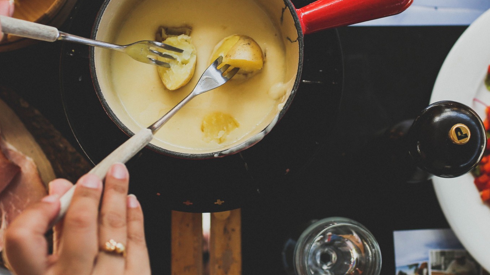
How far does the fondue fork at pixel (18, 25) lie from the point of view of this shot (cm)? Leave out the unit. -> 37.8
Estimate depth: the fondue pot. Use cm. Leave out the unit. -> 46.6
From this vantage point, how far off is the black pepper grinder (cm)? Leave out the unit. -> 47.3
Check whether the point at (109, 169) lies at a greater depth than the point at (49, 55). True or false? -> False
Along the viewing direction, how far away is the point at (190, 121) (cm)? Leave out the unit. -> 47.8
40 centimetres: is the point at (136, 101) farther than that from the camera? True or false? -> True
